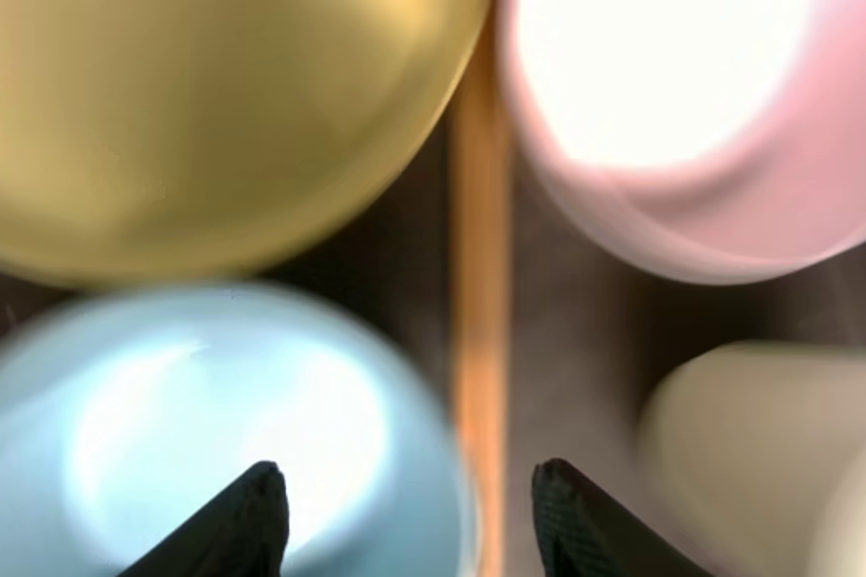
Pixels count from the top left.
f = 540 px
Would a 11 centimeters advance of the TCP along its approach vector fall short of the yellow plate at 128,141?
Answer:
nope
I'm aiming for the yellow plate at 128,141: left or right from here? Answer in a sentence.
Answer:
Aligning the TCP with the yellow plate at 128,141 requires a shift to the left.
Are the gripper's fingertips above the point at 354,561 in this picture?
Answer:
Yep.
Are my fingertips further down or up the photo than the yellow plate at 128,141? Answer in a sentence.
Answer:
The fingertips are further down in the photo.
